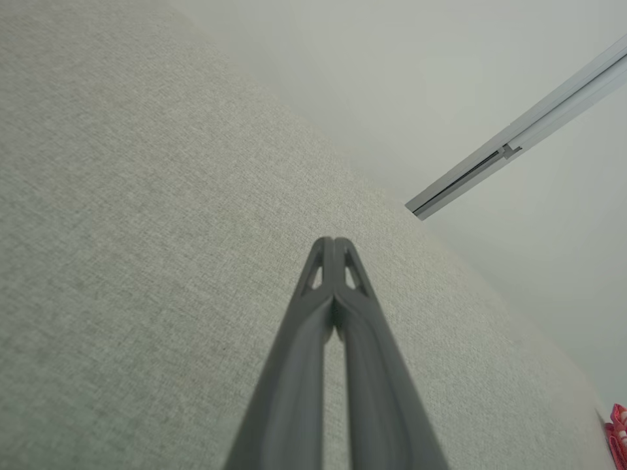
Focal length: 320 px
- Is pixel x=396, y=266 further back in the scene than pixel x=137, y=279? (yes/no)
- yes
- farther from camera: pixel x=191, y=442 than pixel x=139, y=44? (yes/no)
- no
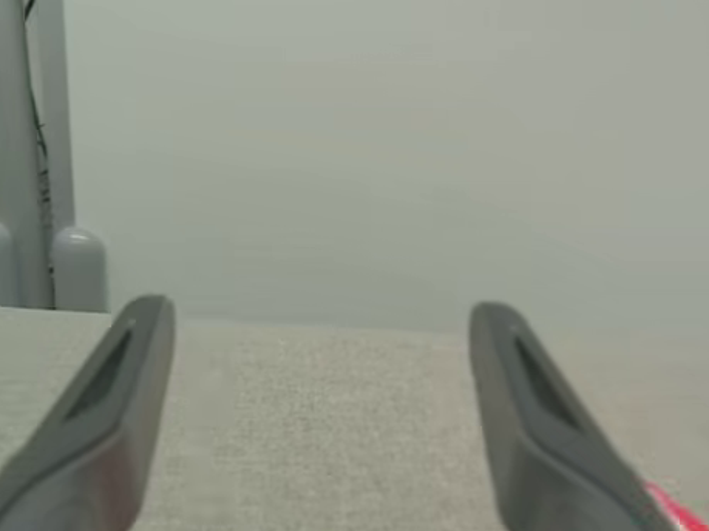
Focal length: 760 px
- Is pixel x=496, y=145 further back in the scene than pixel x=414, y=511? (yes/no)
- yes
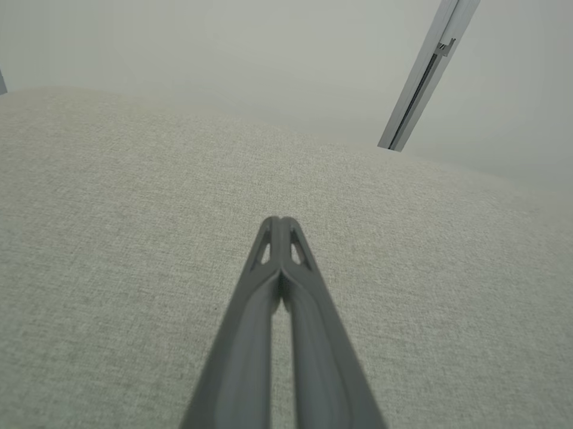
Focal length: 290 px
- Is pixel x=113, y=344 further back in the scene than pixel x=37, y=77? (yes/no)
- no
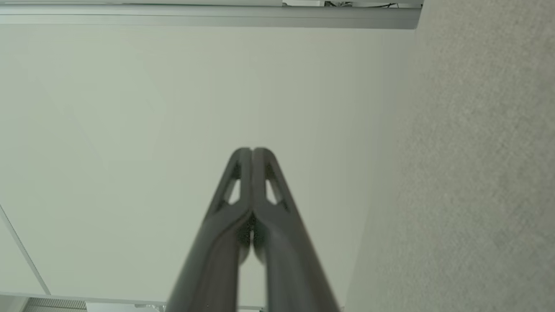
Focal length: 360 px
- Is pixel x=488, y=251 further back in the scene than pixel x=194, y=139? (yes/no)
- no
